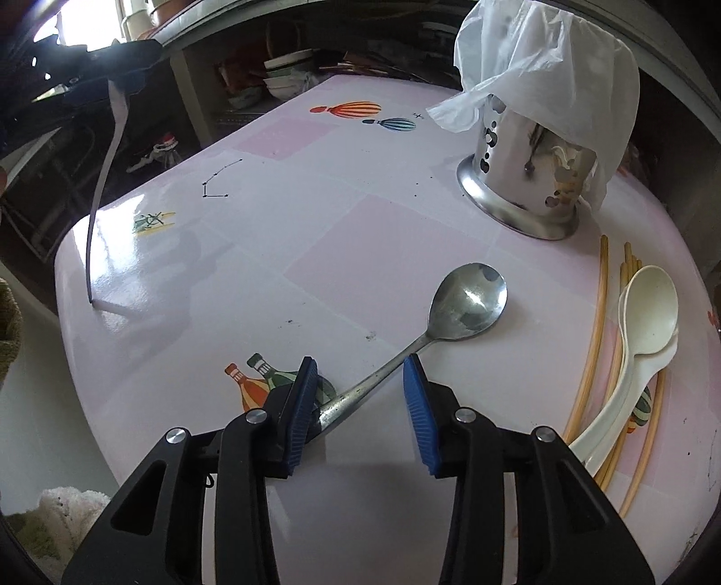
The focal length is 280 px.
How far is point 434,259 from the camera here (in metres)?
0.164

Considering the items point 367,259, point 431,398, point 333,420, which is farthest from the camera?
point 367,259

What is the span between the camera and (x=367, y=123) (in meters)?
0.277

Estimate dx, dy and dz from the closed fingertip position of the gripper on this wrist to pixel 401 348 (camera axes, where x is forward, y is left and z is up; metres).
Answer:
(0.005, -0.021, 0.011)

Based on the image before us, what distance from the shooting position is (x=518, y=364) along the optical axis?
0.411 ft

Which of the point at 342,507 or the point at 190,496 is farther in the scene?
the point at 342,507

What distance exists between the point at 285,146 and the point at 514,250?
0.241 m

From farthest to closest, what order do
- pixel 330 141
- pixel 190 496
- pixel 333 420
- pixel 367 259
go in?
pixel 330 141 → pixel 367 259 → pixel 333 420 → pixel 190 496

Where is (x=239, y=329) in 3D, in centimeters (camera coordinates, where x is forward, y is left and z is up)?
(13.9, 6.3, -1.7)

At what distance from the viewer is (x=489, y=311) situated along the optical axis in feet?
0.437

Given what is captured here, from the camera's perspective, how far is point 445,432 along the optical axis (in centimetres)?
7.0

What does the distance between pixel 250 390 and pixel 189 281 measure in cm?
8.8

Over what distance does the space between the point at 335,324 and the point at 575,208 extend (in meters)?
0.222

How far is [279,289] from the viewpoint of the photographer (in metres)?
0.156

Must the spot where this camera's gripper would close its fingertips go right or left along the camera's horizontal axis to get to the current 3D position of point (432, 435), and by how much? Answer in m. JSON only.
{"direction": "right", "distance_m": 0.020}

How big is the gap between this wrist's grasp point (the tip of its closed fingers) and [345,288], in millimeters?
49

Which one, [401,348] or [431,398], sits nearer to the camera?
[431,398]

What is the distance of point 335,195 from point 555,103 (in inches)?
6.61

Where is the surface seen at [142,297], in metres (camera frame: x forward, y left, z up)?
(0.146, 0.145, 0.000)

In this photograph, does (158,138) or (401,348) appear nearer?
(401,348)

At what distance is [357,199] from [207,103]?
94.0 cm

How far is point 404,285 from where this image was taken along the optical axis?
0.507 ft

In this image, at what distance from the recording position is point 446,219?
0.183 m

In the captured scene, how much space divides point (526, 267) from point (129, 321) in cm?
26.5

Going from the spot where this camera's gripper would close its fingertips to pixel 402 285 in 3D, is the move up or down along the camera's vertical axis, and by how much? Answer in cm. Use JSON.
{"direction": "up", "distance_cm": 4.3}

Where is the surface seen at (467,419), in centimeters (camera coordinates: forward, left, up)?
(7.1, -3.2, -3.6)

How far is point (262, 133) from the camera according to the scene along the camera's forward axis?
28.5 centimetres
